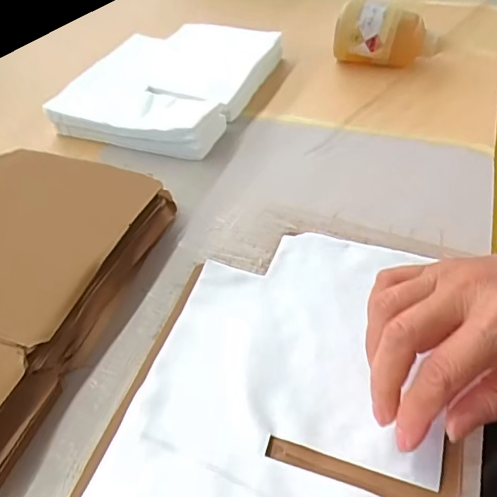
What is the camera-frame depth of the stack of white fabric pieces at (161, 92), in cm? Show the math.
Opposite edges: (43, 109), (281, 34)
Real size parallel to the image plane ≈ 28.3 cm
Size in the image = sqrt((281 - 43)^2 + (109 - 34)^2) = 250 px
Focal length ≈ 480 px
Distance = focal length * real size / size in the image = 480 * 28.3 / 250 = 54.3 cm
